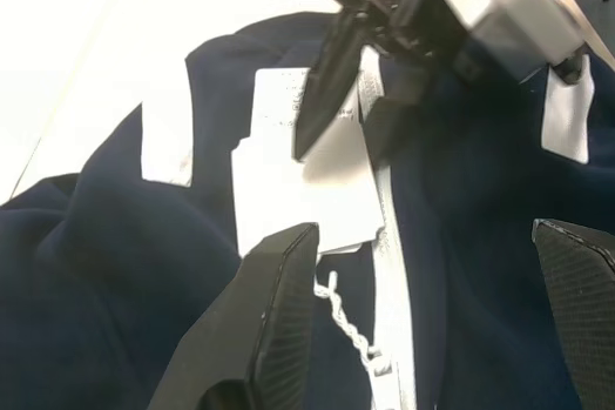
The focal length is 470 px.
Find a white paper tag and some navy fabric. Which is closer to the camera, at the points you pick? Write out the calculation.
White paper tag: at (283, 193), depth: about 23.7 cm
Navy fabric: at (115, 260), depth: about 21.3 cm
Depths: 21.3 < 23.7
Closer: navy fabric
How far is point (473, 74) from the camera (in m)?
0.24
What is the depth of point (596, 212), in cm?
21.4
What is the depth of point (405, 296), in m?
0.20
